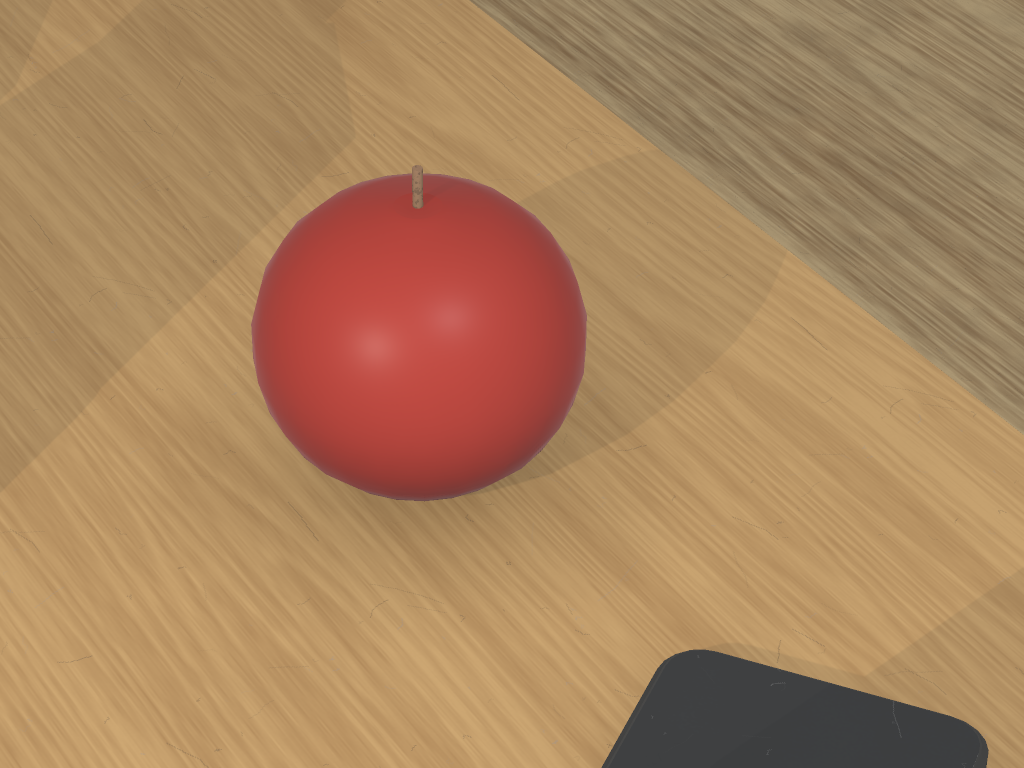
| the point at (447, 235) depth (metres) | 0.64 |
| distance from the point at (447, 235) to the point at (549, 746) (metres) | 0.12 |
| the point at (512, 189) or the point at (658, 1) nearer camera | point at (512, 189) |
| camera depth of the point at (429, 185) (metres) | 0.66 |
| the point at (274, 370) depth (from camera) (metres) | 0.65 |
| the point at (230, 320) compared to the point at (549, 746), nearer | point at (549, 746) |
